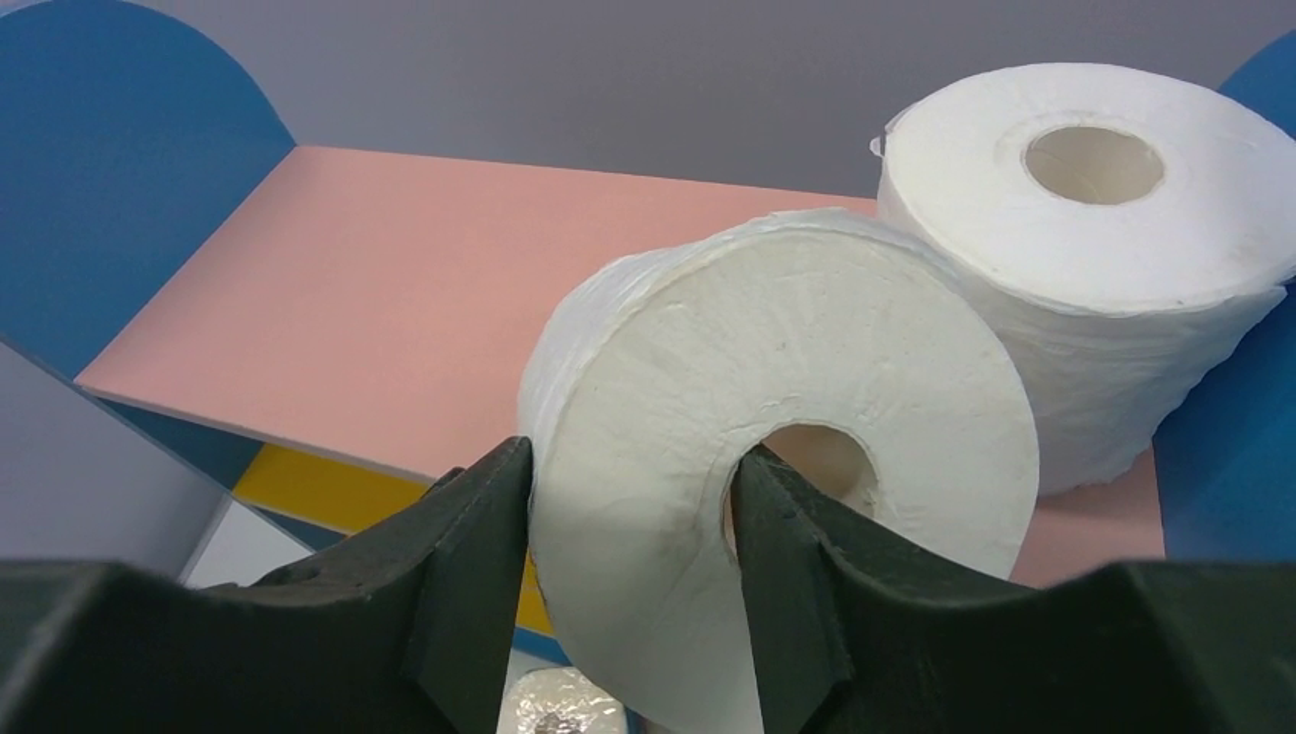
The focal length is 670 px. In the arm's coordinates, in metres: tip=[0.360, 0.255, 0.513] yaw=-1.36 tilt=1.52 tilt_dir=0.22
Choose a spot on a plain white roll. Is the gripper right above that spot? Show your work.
Plain white roll: pixel (754, 332)
Where the gripper would land: (629, 447)
Offset right in the image: about 0.028 m
Offset up in the image: about 0.004 m
Image right, in the arm's axes = (cos(yaw), sin(yaw)) = (cos(-1.36), sin(-1.36)) = (0.209, -0.978)
Image up, in the arm's axes = (-sin(yaw), cos(yaw)) = (0.978, 0.209)
Move = offset right * image right + offset up * image up = 0.028 * (0.209, -0.978) + 0.004 * (0.978, 0.209) = (0.010, -0.027) m
New position = tip + move = (0.360, 0.255) + (0.010, -0.027) = (0.370, 0.228) m
Distance to move = sqrt(0.010^2 + (-0.027)^2) = 0.029 m
Lined up (within 0.02 m)? 0.029 >= 0.02, so no
